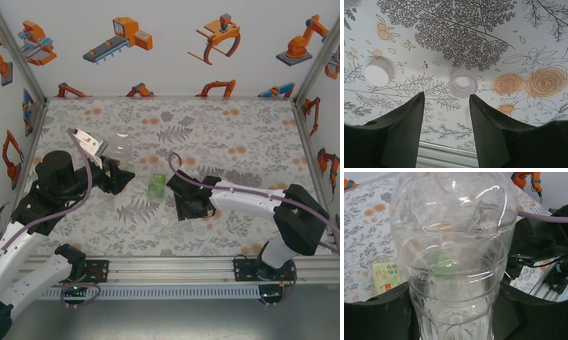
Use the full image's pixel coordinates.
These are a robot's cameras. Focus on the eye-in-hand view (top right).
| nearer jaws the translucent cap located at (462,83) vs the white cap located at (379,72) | The translucent cap. |
